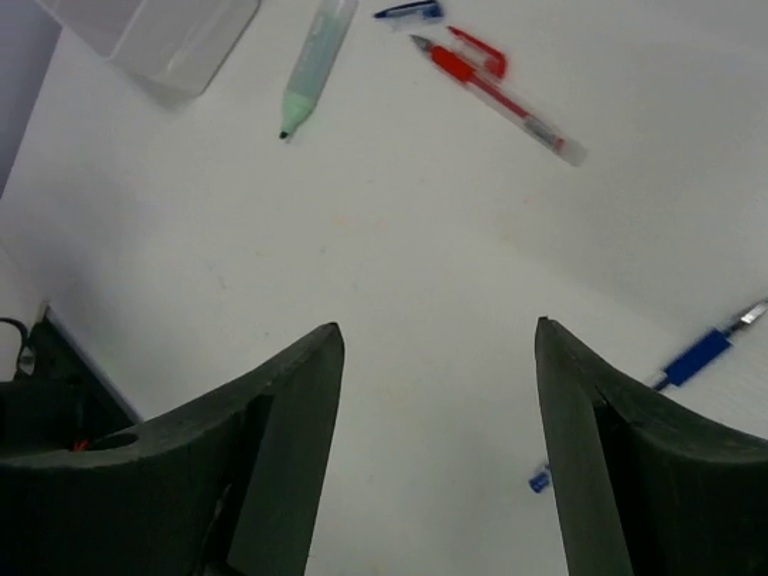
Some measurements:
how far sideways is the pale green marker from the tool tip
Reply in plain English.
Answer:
76 mm left, approximately.
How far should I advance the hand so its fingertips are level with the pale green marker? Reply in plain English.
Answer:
Close to 258 mm.
